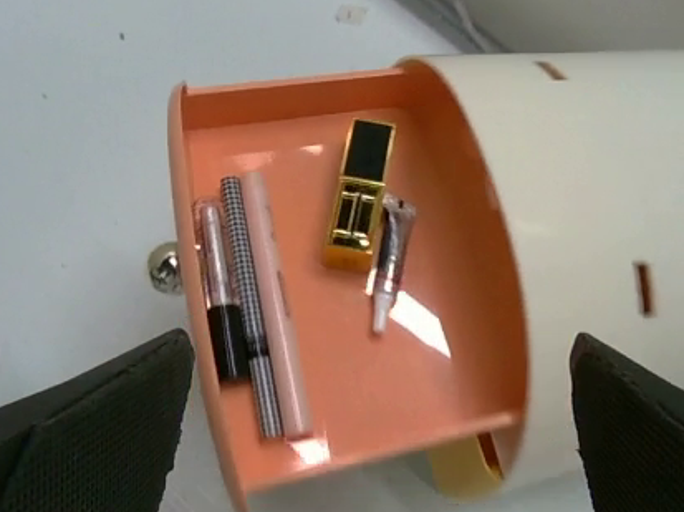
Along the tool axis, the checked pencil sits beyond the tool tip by 87mm.
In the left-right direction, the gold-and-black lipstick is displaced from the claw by 18mm left.
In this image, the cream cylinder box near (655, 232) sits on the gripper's right.
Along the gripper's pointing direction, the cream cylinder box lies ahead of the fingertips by 105mm.
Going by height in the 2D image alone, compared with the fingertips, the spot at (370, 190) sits higher.
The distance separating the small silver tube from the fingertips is 161mm.
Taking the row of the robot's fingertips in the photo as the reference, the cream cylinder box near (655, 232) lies above it.
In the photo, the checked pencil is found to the left of the gripper.
